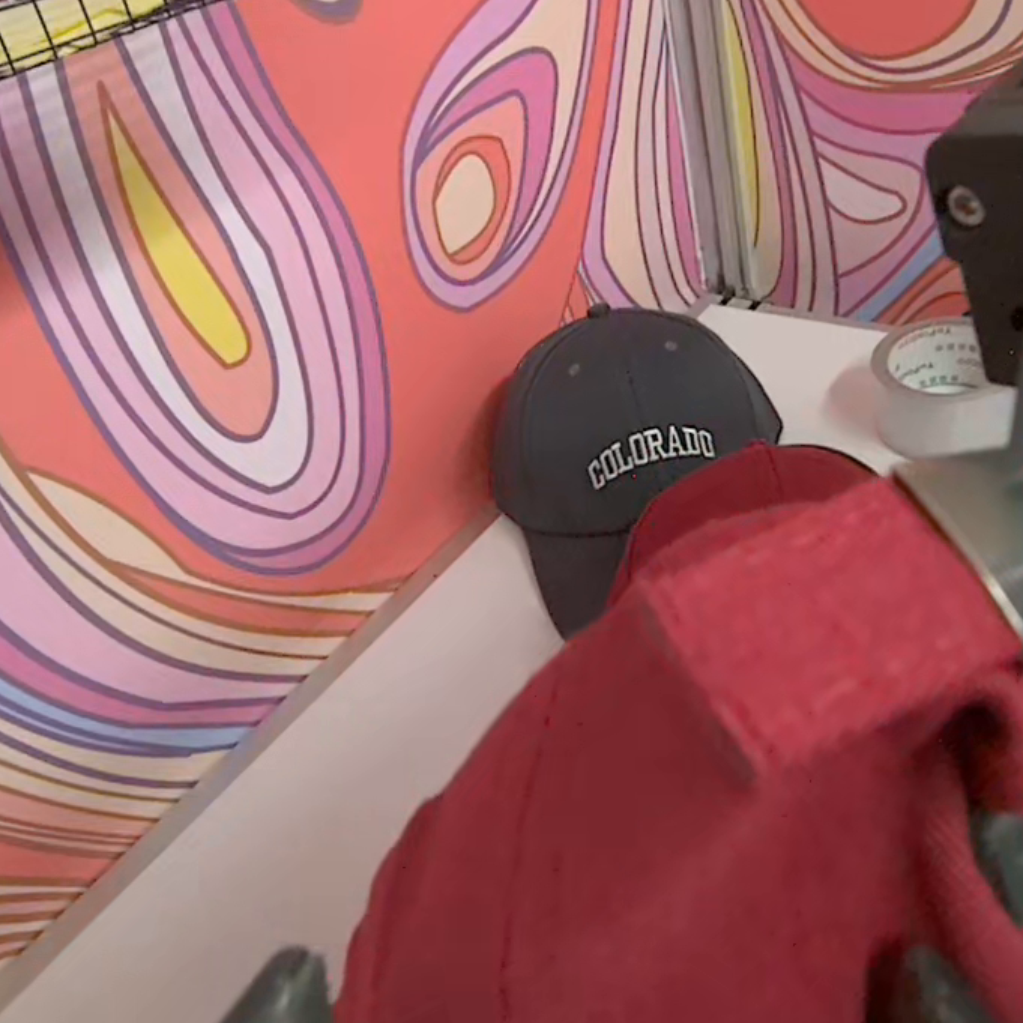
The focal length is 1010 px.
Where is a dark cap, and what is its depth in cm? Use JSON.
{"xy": [634, 397], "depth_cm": 61.5}
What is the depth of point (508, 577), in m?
0.652
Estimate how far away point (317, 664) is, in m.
0.649
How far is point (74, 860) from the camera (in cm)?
54.0
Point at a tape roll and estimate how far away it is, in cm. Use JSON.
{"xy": [924, 403], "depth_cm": 64.4}
